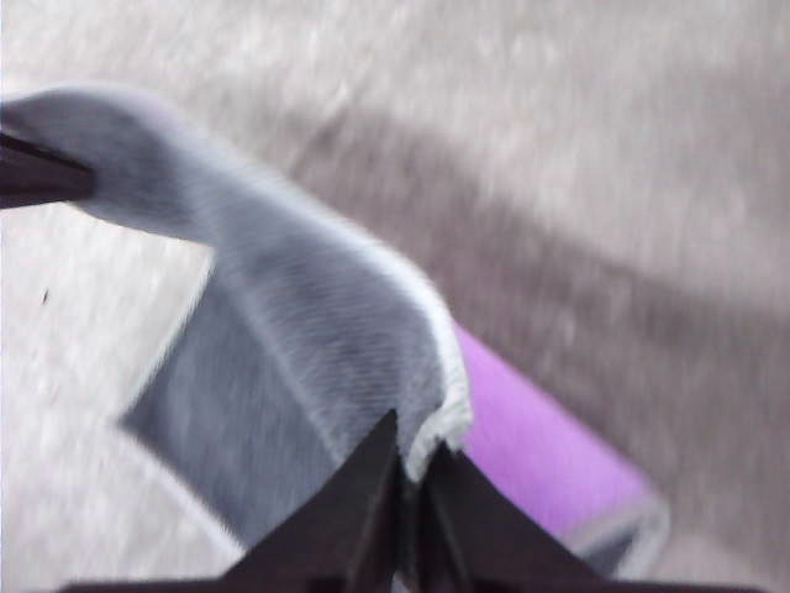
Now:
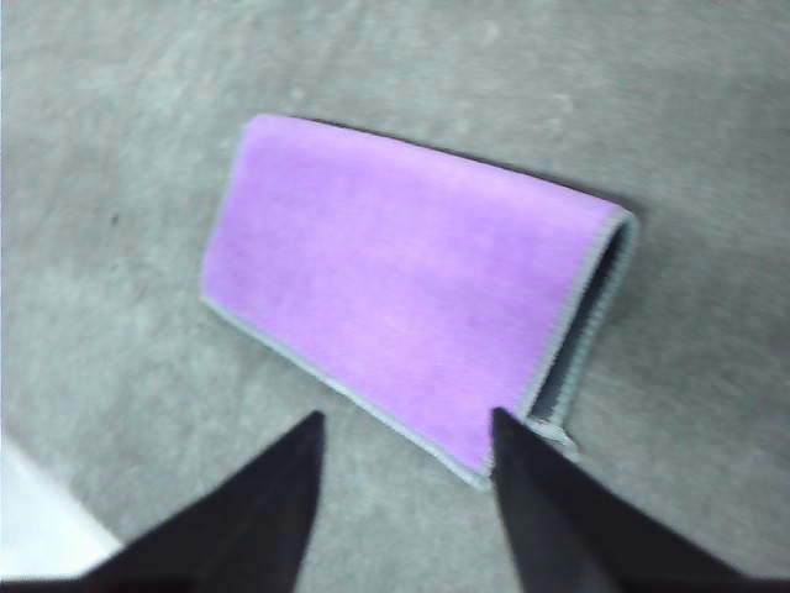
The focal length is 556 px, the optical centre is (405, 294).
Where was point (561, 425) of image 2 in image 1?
out of view
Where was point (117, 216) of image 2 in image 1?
[49, 294]
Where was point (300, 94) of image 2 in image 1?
hidden
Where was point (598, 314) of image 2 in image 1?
out of view
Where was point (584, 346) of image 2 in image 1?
out of view
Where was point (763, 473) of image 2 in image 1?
out of view
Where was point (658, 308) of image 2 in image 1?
out of view
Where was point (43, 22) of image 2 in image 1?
[31, 36]
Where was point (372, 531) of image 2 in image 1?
out of view
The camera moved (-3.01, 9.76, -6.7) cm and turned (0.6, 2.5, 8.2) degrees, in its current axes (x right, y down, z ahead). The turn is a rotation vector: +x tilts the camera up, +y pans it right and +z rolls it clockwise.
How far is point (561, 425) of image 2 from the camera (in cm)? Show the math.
In image 1: out of view, so can't triangulate
Depth ≈ 23.7 cm
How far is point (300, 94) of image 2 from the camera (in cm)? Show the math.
In image 1: hidden, so can't triangulate
Depth ≈ 36.0 cm
